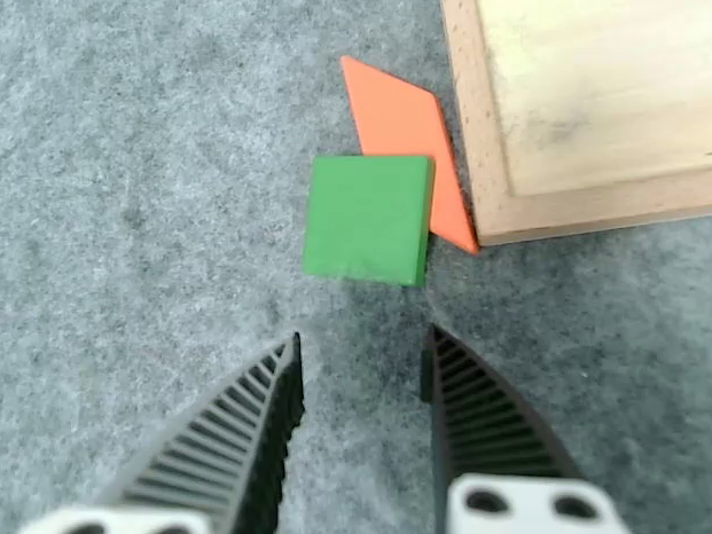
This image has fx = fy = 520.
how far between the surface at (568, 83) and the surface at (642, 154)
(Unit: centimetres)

roughly 2.8 centimetres

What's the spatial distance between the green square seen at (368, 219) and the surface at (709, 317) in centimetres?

The distance is about 8.9 centimetres.

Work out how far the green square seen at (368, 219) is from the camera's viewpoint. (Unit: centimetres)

Its depth is about 14.3 centimetres.

